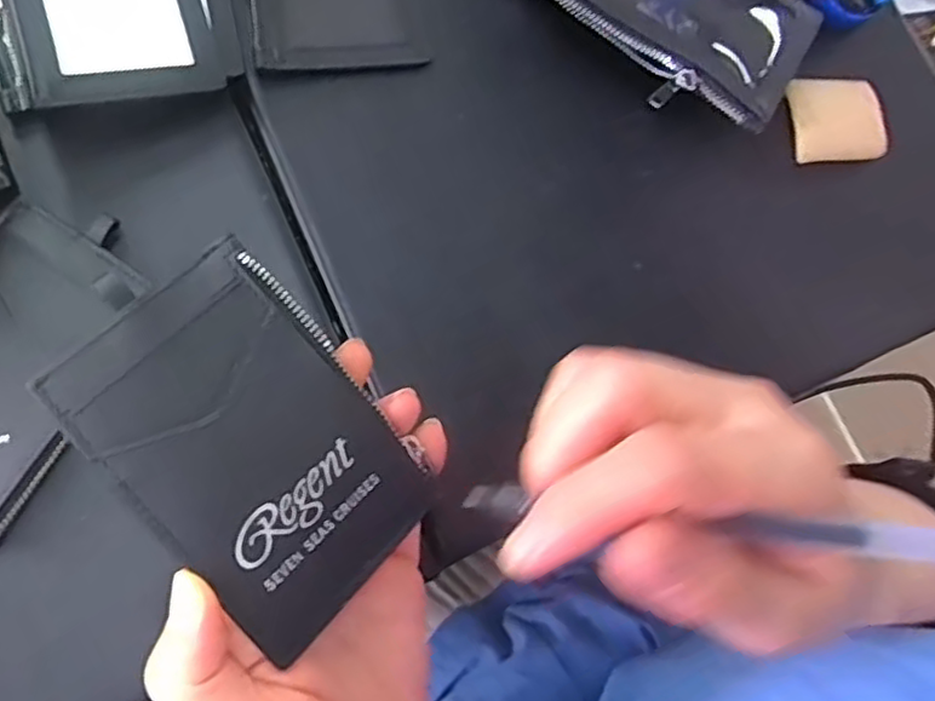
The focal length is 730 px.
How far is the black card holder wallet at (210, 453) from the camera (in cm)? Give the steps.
Edge pixels: (130, 308), (371, 577)
True size: about 10.8 cm
Size in pixels = sqrt((371 - 130)^2 + (577 - 308)^2) = 361 px
Distance = focal length * true size / size in pixels = 730 * 10.8 / 361 = 21.8 cm
